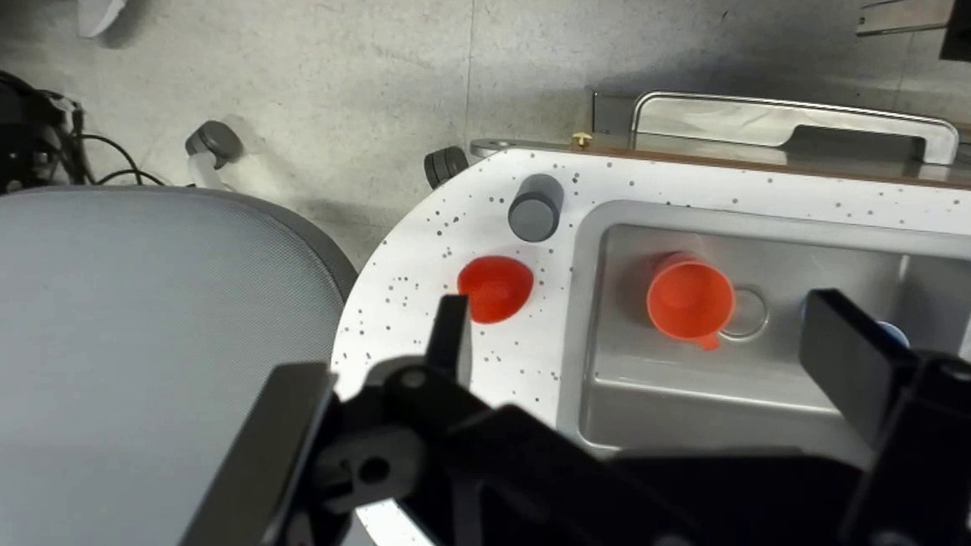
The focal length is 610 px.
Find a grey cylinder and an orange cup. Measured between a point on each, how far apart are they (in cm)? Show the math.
Grey cylinder: at (537, 201), depth ≈ 32.2 cm
Orange cup: at (690, 291), depth ≈ 43.2 cm
Difference across the image ≈ 12.1 cm
Depth difference = 43.2 - 32.2 = 11.0 cm
Distance = √(difference across the image² + depth difference²) = √(12.1² + 11.0²) = 16.4 cm
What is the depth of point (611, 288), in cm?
44.6
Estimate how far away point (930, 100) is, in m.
0.848
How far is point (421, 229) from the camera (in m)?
0.391
